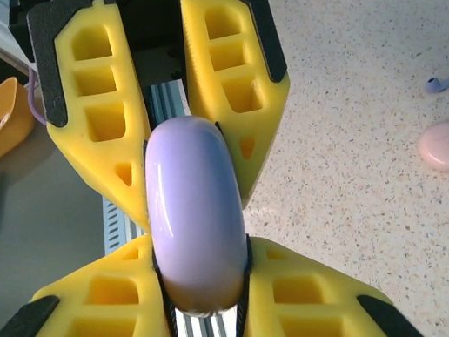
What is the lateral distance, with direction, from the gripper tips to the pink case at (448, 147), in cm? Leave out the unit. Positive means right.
22.0
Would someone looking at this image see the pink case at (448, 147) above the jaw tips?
yes
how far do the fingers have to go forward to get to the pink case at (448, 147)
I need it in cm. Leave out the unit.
19.9
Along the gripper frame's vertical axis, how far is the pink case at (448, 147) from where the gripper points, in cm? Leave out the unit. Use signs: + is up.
-7.5
